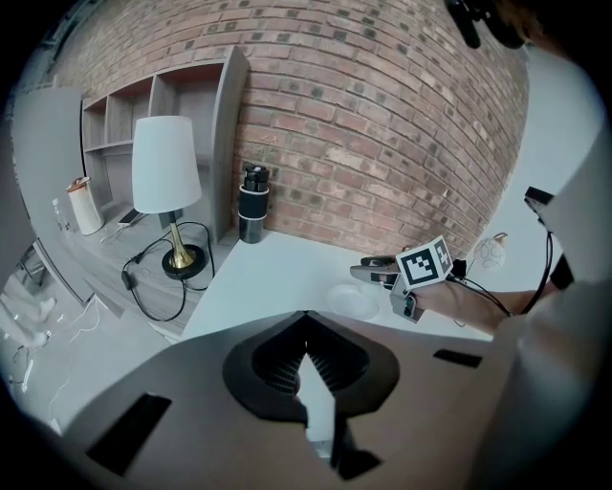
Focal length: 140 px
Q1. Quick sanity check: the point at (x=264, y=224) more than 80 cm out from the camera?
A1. No.

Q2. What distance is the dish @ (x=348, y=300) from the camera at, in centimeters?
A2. 39.9 cm.

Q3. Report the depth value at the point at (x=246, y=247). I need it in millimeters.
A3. 476 mm.

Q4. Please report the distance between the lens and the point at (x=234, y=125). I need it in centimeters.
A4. 35.5 cm.

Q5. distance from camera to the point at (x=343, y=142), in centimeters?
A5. 40.3 cm.

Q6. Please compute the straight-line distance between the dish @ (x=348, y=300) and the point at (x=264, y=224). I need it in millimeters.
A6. 428 mm.

